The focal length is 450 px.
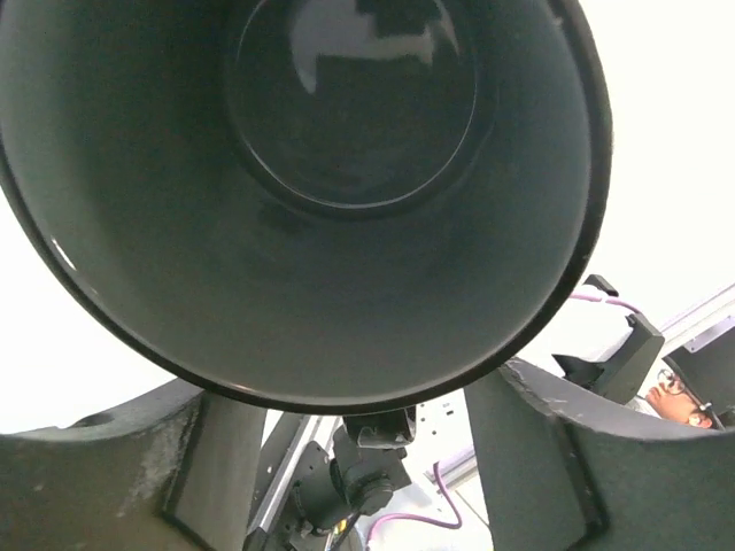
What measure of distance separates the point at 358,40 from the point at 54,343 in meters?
0.439

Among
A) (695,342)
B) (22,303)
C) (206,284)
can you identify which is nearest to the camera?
(206,284)

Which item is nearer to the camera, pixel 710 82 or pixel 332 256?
pixel 332 256

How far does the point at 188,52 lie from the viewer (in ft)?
0.347

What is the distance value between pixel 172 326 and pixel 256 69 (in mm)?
71

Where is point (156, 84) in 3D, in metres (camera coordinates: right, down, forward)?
(-0.049, -0.044, 0.101)

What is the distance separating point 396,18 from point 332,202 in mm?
49

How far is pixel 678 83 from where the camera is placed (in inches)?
24.53

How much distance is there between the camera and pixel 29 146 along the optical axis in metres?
0.072

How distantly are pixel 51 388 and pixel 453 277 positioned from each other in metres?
0.422

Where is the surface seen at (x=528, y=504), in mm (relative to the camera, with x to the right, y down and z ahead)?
(30, 42, 84)

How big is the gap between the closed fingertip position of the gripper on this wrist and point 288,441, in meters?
0.511

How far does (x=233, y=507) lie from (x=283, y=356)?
0.136 feet

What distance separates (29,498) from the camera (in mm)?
48

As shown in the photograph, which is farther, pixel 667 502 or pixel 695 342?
pixel 695 342

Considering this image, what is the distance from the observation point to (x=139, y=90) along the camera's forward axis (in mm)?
97

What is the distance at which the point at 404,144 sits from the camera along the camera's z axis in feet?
0.403

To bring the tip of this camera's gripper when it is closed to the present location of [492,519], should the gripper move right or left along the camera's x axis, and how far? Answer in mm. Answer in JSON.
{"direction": "right", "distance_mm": 32}

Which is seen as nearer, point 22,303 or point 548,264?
point 548,264

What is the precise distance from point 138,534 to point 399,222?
0.088 metres

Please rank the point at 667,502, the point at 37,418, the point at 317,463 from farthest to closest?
1. the point at 317,463
2. the point at 37,418
3. the point at 667,502

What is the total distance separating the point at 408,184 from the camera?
0.126m

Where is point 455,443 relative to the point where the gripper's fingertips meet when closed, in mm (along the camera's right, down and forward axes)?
(91, 158, 328)

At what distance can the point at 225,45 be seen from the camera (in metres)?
0.114

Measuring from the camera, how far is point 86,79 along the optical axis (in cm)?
8.3

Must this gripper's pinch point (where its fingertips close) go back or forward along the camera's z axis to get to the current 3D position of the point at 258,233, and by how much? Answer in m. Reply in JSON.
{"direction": "back", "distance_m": 0.033}

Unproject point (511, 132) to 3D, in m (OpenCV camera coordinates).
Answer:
(0.030, -0.031, 0.096)
